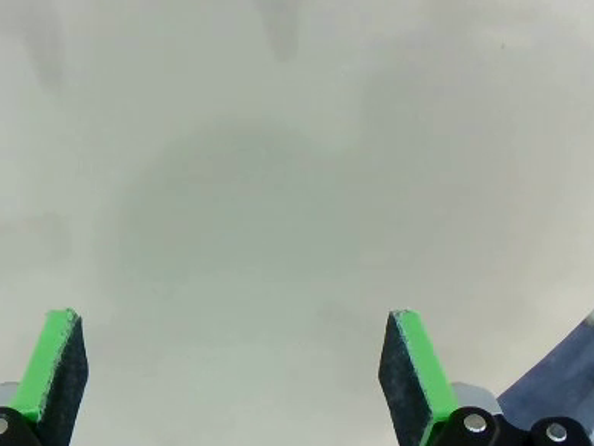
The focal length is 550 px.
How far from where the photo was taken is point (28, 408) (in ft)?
0.29

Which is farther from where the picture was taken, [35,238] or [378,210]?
[378,210]

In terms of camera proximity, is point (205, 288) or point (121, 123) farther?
point (205, 288)

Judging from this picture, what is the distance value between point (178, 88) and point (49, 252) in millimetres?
89

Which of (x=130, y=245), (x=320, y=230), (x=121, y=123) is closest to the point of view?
(x=121, y=123)

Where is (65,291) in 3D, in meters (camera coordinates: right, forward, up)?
(-0.102, 0.229, -0.031)

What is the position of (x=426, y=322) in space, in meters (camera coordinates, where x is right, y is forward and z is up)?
(0.069, 0.286, -0.053)

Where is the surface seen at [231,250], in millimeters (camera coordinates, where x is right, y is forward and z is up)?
(-28, 241, -12)

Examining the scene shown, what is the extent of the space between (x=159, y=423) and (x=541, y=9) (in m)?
0.28

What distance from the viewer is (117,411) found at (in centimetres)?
26.1

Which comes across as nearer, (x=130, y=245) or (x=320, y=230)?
(x=130, y=245)

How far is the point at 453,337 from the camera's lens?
11.68 inches

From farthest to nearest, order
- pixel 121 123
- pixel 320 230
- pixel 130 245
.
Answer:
pixel 320 230
pixel 130 245
pixel 121 123

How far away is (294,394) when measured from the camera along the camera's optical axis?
0.929 feet

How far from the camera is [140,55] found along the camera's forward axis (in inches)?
7.83

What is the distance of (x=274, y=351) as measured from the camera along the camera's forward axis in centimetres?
26.9

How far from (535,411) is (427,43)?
1.89 meters

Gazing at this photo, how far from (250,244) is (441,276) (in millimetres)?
102

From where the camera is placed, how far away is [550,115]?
0.26m

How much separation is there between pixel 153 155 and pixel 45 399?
0.14m

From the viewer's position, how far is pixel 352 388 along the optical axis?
29.2 centimetres

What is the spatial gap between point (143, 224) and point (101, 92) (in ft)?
0.19

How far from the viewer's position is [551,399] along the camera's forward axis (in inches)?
69.70
